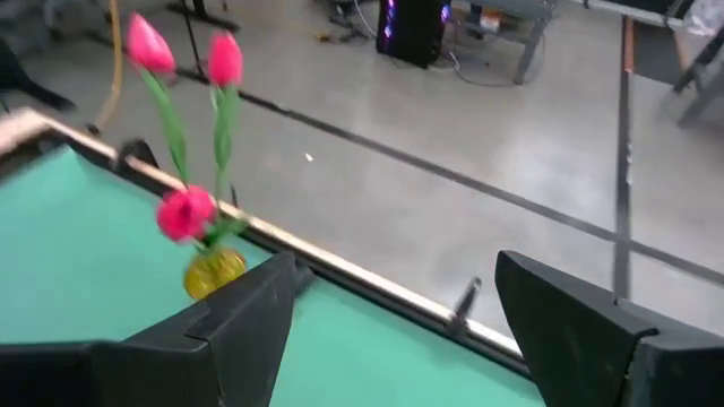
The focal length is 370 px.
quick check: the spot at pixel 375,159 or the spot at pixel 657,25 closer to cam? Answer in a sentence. The spot at pixel 375,159 is closer to the camera.
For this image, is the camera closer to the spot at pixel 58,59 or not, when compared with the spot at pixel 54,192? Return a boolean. False
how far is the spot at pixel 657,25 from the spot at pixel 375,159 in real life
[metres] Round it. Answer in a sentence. I'd say 4.2m.
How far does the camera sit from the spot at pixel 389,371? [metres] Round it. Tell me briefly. Roughly 0.4m from the viewpoint.
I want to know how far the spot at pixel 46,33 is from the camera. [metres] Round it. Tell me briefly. Estimated at 2.6m.
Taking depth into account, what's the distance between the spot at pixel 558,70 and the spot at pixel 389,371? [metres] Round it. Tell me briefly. Somewhere around 3.4m.
